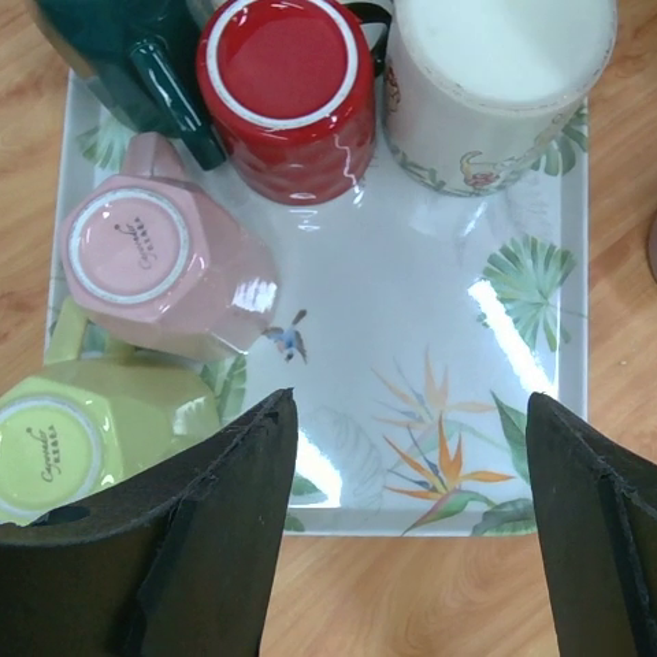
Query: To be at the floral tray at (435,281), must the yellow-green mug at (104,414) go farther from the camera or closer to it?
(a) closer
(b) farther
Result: (b) farther
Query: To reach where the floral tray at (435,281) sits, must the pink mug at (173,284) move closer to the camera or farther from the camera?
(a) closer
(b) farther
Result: (b) farther
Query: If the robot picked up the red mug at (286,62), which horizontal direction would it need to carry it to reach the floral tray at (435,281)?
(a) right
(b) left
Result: (a) right
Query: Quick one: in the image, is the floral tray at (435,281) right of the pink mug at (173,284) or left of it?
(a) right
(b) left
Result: (a) right
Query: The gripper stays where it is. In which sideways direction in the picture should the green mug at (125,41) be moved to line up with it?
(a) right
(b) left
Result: (a) right
